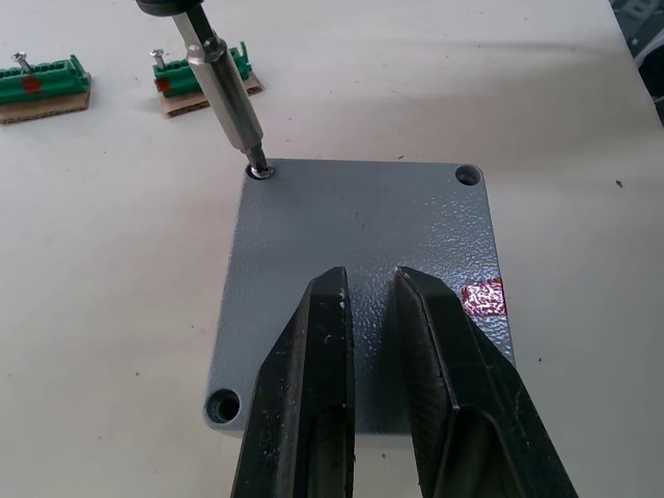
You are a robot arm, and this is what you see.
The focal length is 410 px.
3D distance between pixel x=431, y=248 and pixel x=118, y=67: 22 cm
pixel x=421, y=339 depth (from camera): 7 cm
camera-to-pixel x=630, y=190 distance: 19 cm
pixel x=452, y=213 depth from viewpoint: 12 cm
